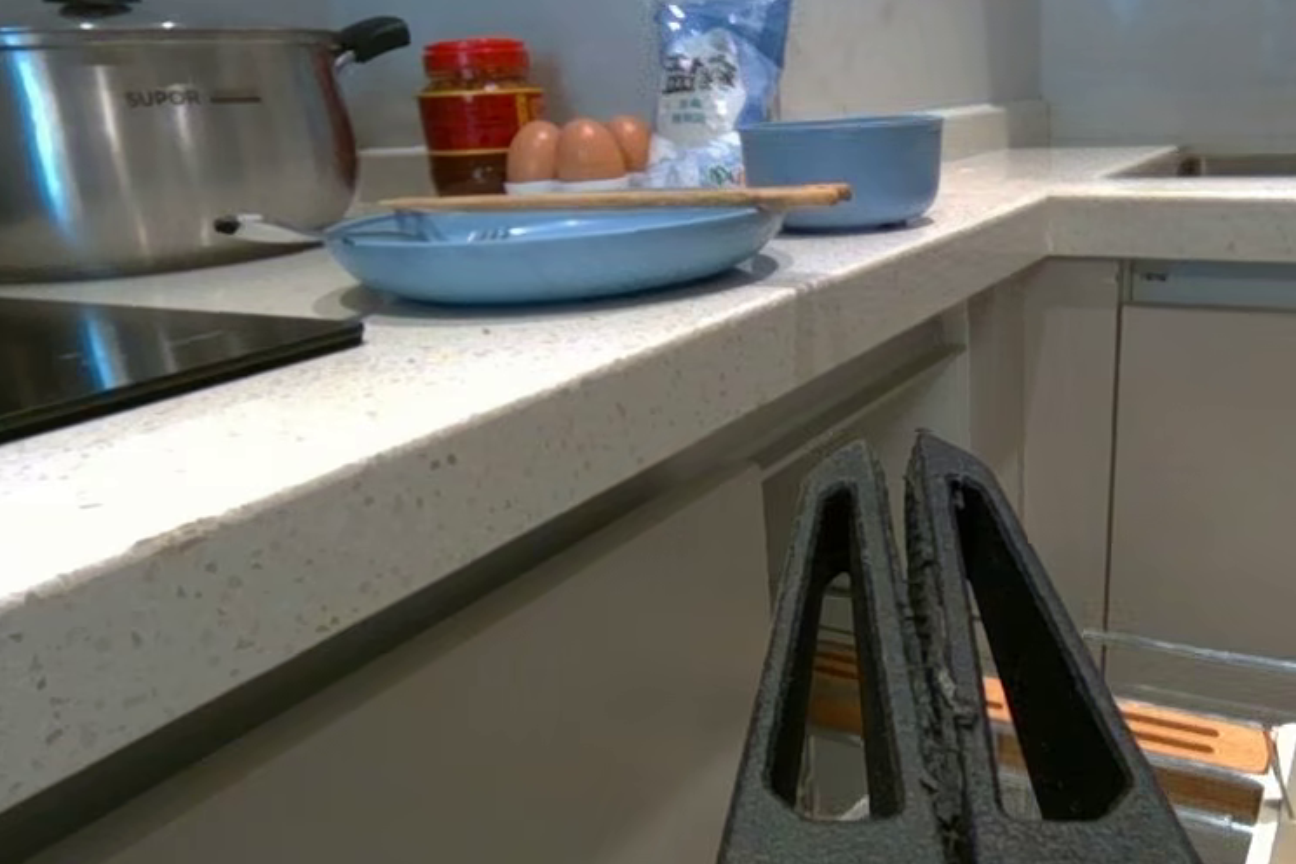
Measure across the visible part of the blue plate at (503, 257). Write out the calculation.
True size ≈ 16.5 cm
Endpoints: (337, 261), (757, 251)
Apparent size = sqrt((757 - 337)^2 + (261 - 251)^2) = 420 px
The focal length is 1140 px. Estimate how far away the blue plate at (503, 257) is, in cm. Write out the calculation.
Depth = focal length * true size / apparent size = 1140 * 16.5 / 420 = 44.8 cm
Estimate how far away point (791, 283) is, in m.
0.472
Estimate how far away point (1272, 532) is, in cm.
76.5
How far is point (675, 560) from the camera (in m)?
0.449
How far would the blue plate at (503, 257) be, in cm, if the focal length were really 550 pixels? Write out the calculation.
Depth = focal length * true size / apparent size = 550 * 16.5 / 420 = 21.6 cm
